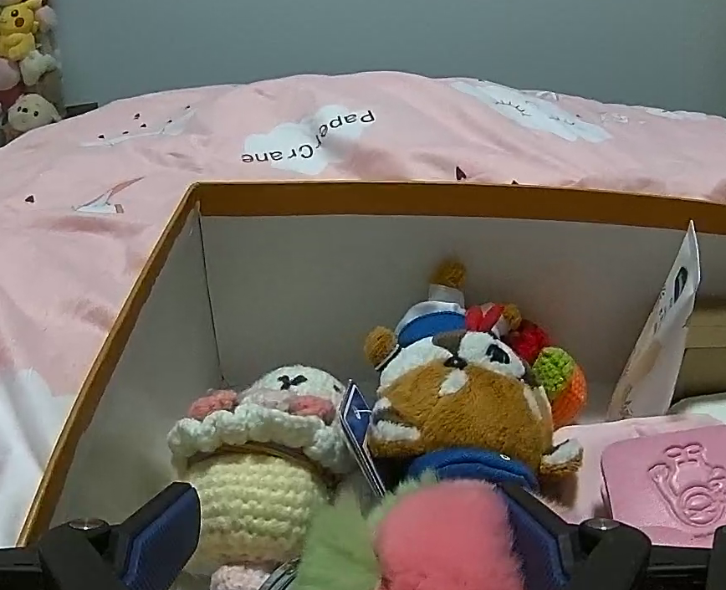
more distant of pixel (592, 198) / pixel (159, 31):
pixel (159, 31)
distance camera to pixel (614, 224):
0.295 m
farther from camera (pixel (69, 299) vs pixel (667, 62)):
pixel (667, 62)
Euclidean distance pixel (159, 31) to pixel (592, 198):
1.979 m
pixel (614, 224) to pixel (69, 299) dist:
0.292 m
